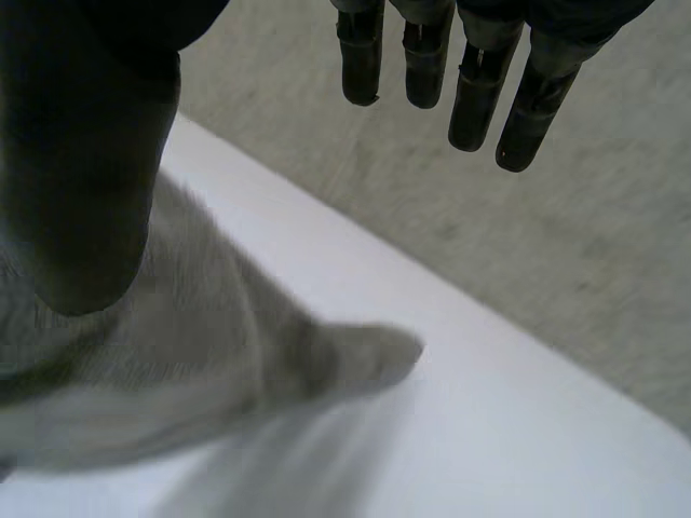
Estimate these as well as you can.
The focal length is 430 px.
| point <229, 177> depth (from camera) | 69 cm |
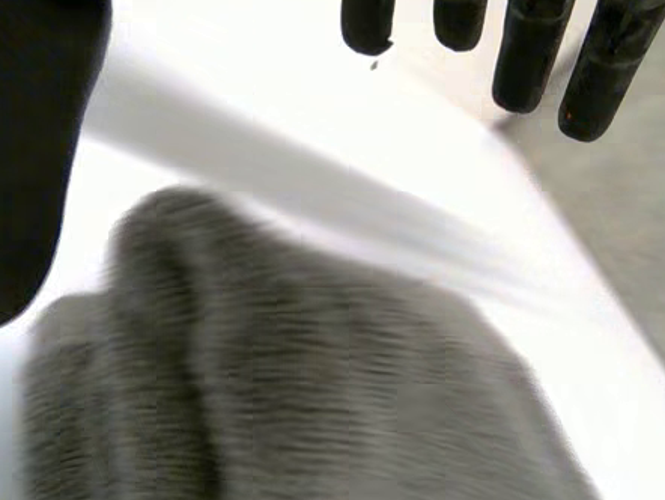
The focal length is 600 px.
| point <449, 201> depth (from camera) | 62 cm |
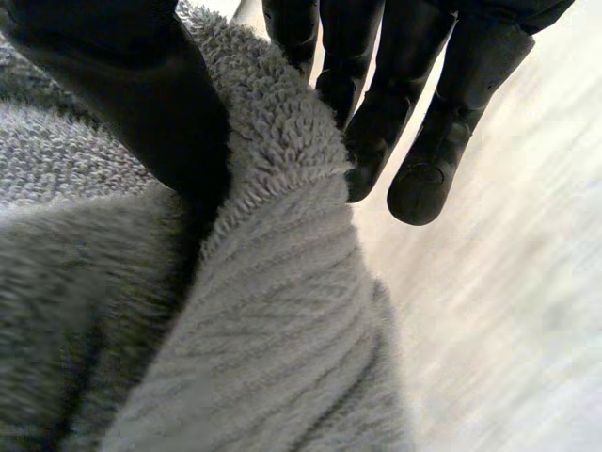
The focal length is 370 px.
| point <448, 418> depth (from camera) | 47 cm |
